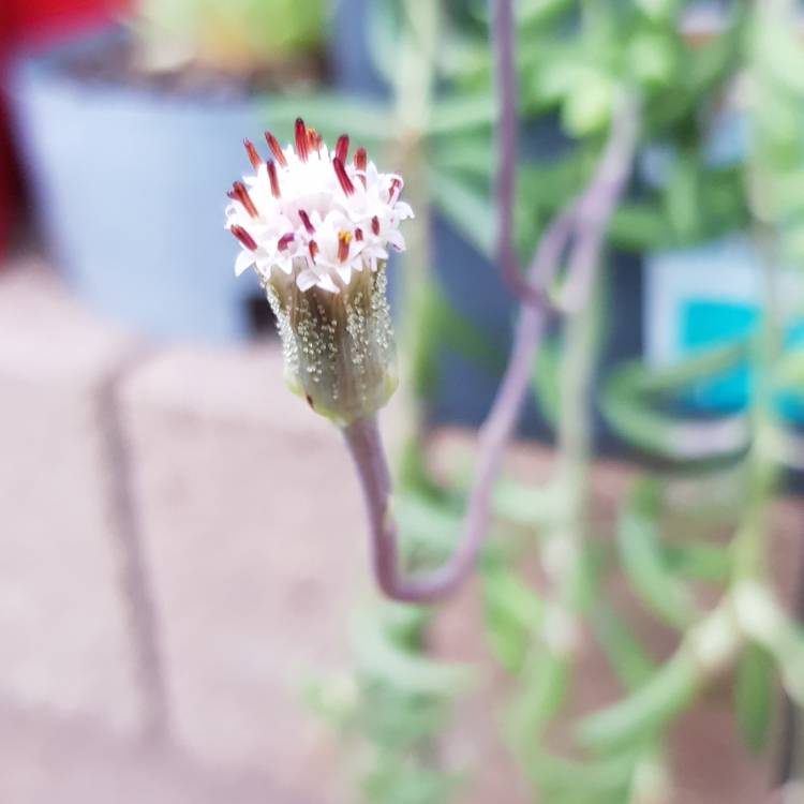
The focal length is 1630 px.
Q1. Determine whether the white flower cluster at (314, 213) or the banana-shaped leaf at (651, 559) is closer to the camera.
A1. white flower cluster

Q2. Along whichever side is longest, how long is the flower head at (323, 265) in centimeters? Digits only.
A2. 2.1

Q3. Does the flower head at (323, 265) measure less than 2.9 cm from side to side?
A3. yes

